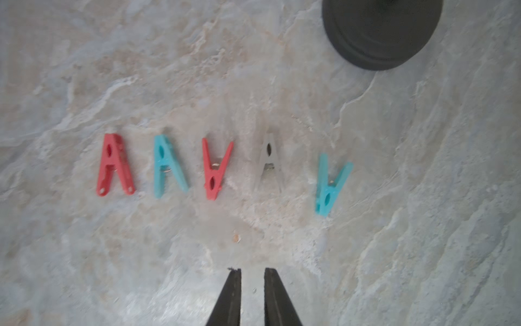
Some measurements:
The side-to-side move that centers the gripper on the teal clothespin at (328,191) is 7.1 cm to the right.
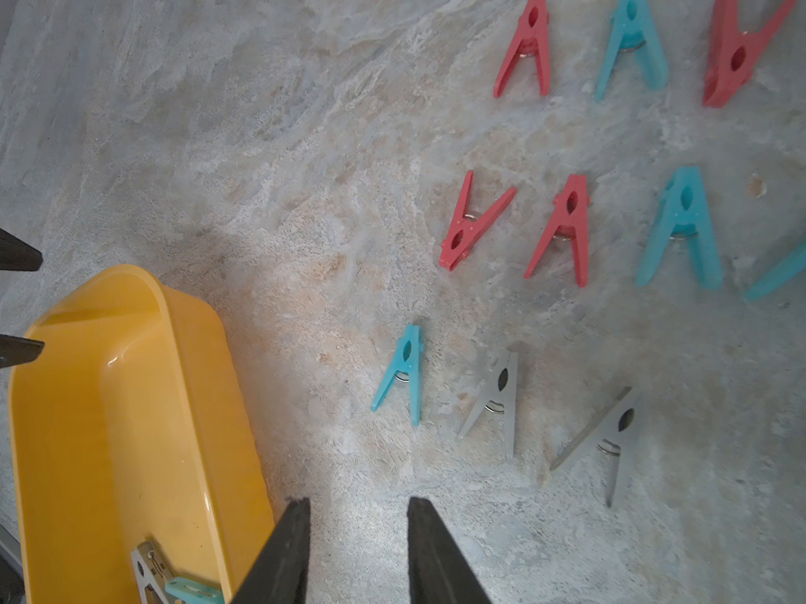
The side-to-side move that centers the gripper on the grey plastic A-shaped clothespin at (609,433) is 12.0 cm to the right.
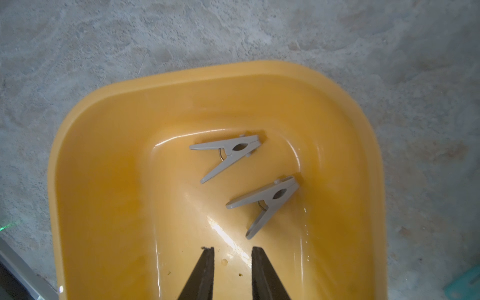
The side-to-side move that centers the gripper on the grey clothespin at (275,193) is 3.1 cm to the right.
